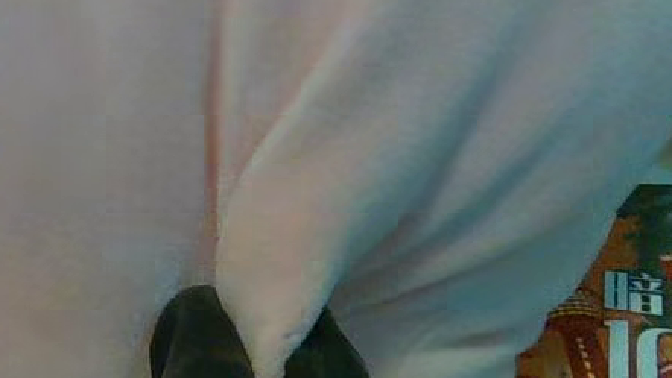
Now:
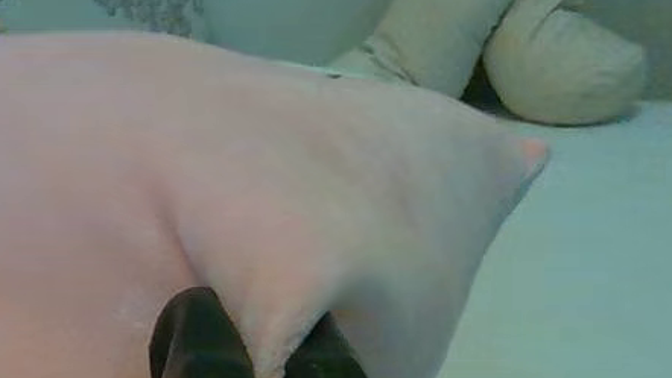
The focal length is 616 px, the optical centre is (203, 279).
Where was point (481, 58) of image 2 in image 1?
out of view
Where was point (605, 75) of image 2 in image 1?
out of view
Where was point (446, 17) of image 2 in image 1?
out of view
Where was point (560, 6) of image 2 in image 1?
out of view
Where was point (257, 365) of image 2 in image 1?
moved
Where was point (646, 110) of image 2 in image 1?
out of view
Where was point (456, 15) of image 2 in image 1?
out of view
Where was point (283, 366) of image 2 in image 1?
on the gripper
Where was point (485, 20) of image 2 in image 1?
out of view
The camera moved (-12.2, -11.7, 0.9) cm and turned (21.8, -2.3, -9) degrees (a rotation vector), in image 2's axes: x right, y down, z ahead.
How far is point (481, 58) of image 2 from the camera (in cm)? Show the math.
Same point in image 1: out of view, so can't triangulate
Estimated depth ≈ 90.4 cm
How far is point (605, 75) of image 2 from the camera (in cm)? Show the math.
Same point in image 1: out of view, so can't triangulate
Estimated depth ≈ 80.5 cm
